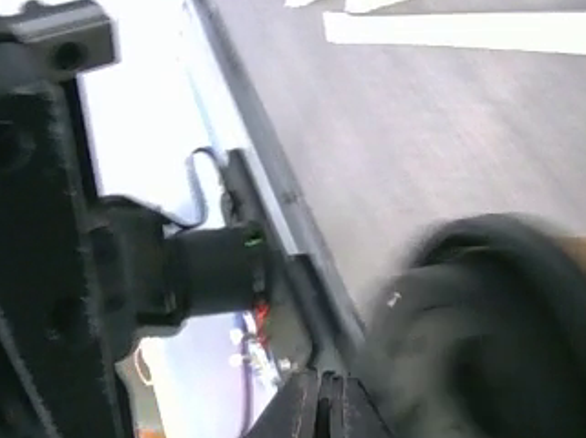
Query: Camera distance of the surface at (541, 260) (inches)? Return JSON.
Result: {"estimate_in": 5.0}
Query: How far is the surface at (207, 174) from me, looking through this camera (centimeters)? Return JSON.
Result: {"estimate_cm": 68.3}
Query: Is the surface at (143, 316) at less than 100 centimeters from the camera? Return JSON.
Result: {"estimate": true}
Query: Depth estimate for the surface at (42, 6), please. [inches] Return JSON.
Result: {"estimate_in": 5.4}
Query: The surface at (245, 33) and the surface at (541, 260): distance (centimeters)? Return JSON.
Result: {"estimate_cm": 45.4}
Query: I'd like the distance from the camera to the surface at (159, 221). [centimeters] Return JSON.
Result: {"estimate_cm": 48.8}
